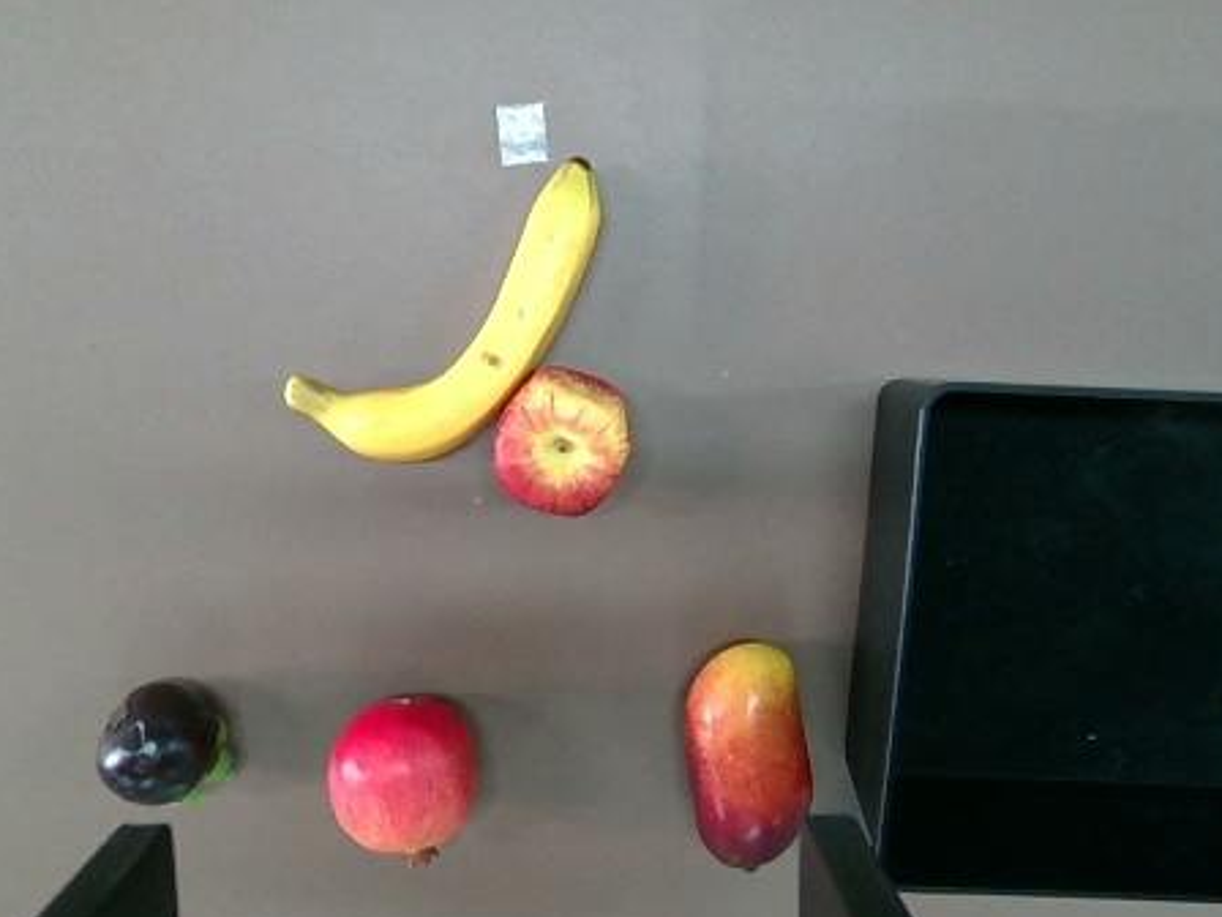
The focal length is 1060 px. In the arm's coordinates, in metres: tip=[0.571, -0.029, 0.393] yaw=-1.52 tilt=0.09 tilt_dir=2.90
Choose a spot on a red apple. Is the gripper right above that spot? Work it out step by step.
Red apple: at (560, 440)
Going straight down, the gripper lands at: (559, 448)
Offset right in the image ~ 0.001 m
Offset up in the image ~ 0.004 m
Image right, in the arm's axes = (cos(yaw), sin(yaw)) = (cos(-1.52), sin(-1.52)) = (0.051, -0.999)
Image up, in the arm's axes = (-sin(yaw), cos(yaw)) = (0.999, 0.051)
Move = offset right * image right + offset up * image up = 0.001 * (0.051, -0.999) + 0.004 * (0.999, 0.051) = (0.004, -0.001) m
New position = tip + move = (0.571, -0.029) + (0.004, -0.001) = (0.575, -0.030) m
Length of the move = sqrt(0.004**2 + (-0.001)**2) = 0.004 m
Lined up (within 0.02 m)? 0.004 < 0.02, so yes
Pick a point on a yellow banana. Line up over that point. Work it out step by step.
Yellow banana: at (475, 350)
Going straight down, the gripper lands at: (559, 448)
Offset right in the image ~ -0.041 m
Offset up in the image ~ 0.045 m
Image right, in the arm's axes = (cos(yaw), sin(yaw)) = (cos(-1.52), sin(-1.52)) = (0.051, -0.999)
Image up, in the arm's axes = (-sin(yaw), cos(yaw)) = (0.999, 0.051)
Move = offset right * image right + offset up * image up = -0.041 * (0.051, -0.999) + 0.045 * (0.999, 0.051) = (0.043, 0.043) m
New position = tip + move = (0.571, -0.029) + (0.043, 0.043) = (0.614, 0.014) m
Length of the move = sqrt(0.043**2 + 0.043**2) = 0.061 m
Lined up to begin with (within 0.02 m)? 0.061 >= 0.02, so no
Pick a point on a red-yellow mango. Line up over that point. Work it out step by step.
Red-yellow mango: at (746, 749)
Going straight down, the gripper lands at: (559, 448)
Offset right in the image ~ 0.090 m
Offset up in the image ~ -0.155 m
Image right, in the arm's axes = (cos(yaw), sin(yaw)) = (cos(-1.52), sin(-1.52)) = (0.051, -0.999)
Image up, in the arm's axes = (-sin(yaw), cos(yaw)) = (0.999, 0.051)
Move = offset right * image right + offset up * image up = 0.090 * (0.051, -0.999) + (-0.155) * (0.999, 0.051) = (-0.150, -0.098) m
New position = tip + move = (0.571, -0.029) + (-0.150, -0.098) = (0.421, -0.127) m
Length of the move = sqrt((-0.150)**2 + (-0.098)**2) = 0.179 m
Lined up to begin with (within 0.02 m)? 0.179 >= 0.02, so no
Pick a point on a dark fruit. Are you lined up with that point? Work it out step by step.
Dark fruit: at (165, 738)
Going straight down, the gripper lands at: (559, 448)
Offset right in the image ~ -0.207 m
Offset up in the image ~ -0.151 m
Image right, in the arm's axes = (cos(yaw), sin(yaw)) = (cos(-1.52), sin(-1.52)) = (0.051, -0.999)
Image up, in the arm's axes = (-sin(yaw), cos(yaw)) = (0.999, 0.051)
Move = offset right * image right + offset up * image up = -0.207 * (0.051, -0.999) + (-0.151) * (0.999, 0.051) = (-0.161, 0.199) m
New position = tip + move = (0.571, -0.029) + (-0.161, 0.199) = (0.410, 0.170) m
Length of the move = sqrt((-0.161)**2 + 0.199**2) = 0.256 m
Lined up (within 0.02 m)? 0.256 >= 0.02, so no
